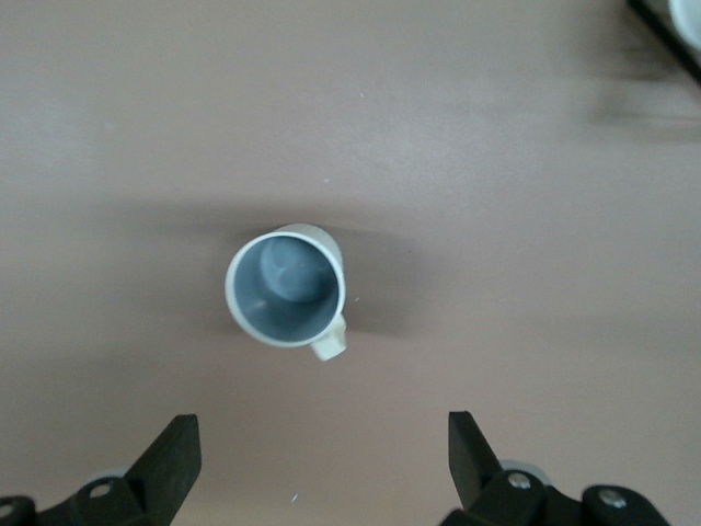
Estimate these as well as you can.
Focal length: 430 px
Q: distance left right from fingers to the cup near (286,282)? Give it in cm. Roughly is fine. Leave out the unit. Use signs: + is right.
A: -5
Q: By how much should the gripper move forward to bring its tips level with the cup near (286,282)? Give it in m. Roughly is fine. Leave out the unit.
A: 0.22
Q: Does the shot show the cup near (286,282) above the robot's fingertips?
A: yes
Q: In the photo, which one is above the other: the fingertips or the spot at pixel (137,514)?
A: the fingertips
